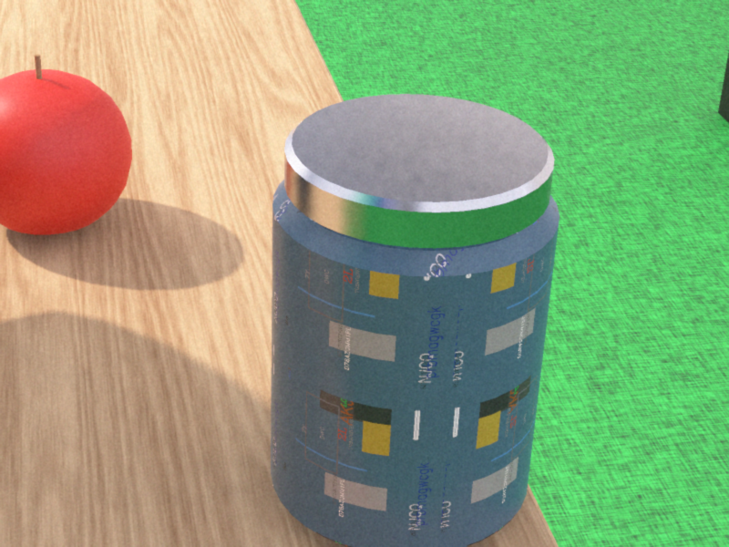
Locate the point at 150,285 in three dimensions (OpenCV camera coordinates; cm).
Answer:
(-8.7, 0.5, 58.6)

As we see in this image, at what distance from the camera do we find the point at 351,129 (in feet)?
1.392

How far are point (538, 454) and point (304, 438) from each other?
143.8 cm

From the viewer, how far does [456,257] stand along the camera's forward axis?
0.393m

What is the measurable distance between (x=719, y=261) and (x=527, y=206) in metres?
1.980

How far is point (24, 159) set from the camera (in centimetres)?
57.7

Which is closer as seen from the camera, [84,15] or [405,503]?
[405,503]

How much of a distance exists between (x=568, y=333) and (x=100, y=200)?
155.8cm

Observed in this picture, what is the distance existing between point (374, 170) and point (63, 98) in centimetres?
23.0

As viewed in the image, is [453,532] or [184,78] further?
[184,78]

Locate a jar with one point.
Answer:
[408,318]

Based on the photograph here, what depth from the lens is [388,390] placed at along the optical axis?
0.410 m

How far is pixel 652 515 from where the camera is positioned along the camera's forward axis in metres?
1.742

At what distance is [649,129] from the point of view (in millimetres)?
2752

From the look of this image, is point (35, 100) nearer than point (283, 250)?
No

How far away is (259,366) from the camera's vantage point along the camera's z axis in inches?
21.18

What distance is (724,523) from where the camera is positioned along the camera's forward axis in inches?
68.24

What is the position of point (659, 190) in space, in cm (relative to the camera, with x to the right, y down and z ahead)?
(51.9, -14.5, 252.2)
